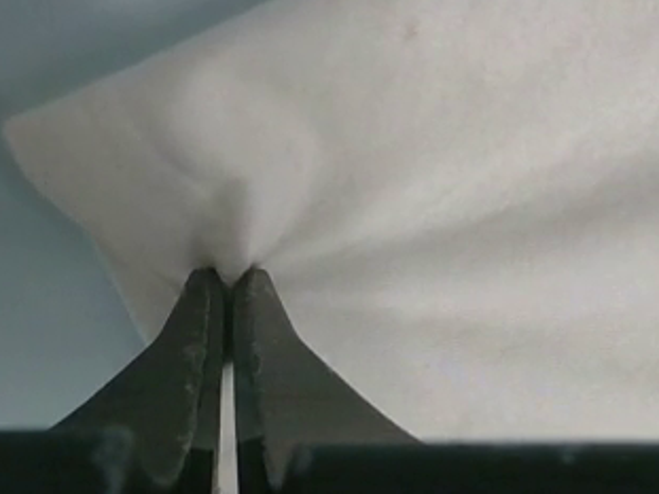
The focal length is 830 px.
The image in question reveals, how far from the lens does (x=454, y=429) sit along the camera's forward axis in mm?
172

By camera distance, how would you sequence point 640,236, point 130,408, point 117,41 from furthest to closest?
point 640,236 > point 117,41 > point 130,408

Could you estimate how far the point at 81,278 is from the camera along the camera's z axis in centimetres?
15.4

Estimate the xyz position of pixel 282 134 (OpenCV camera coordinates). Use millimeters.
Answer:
(-8, -19, 138)

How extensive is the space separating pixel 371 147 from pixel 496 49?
0.084 ft

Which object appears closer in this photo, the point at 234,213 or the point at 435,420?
the point at 234,213

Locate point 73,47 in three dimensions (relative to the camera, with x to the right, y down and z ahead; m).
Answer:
(-0.043, -0.034, 0.132)

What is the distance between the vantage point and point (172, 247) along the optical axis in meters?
0.15

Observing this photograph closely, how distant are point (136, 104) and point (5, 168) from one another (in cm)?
2.9

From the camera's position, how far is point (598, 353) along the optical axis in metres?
0.17

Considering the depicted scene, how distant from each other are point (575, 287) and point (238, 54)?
0.08 metres

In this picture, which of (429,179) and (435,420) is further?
(435,420)

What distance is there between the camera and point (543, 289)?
0.16m

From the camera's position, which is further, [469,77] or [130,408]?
[469,77]

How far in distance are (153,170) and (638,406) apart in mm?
108

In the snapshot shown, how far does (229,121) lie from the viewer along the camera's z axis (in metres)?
0.14

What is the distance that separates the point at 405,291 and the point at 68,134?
0.07m

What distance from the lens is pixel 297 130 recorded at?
5.43 inches

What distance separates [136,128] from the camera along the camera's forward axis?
0.14 meters

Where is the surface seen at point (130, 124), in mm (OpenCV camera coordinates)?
(-34, -21, 137)

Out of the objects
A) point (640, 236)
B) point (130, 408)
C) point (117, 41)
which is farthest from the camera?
point (640, 236)

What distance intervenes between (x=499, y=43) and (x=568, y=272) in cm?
4.7

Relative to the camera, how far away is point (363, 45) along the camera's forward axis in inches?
5.22
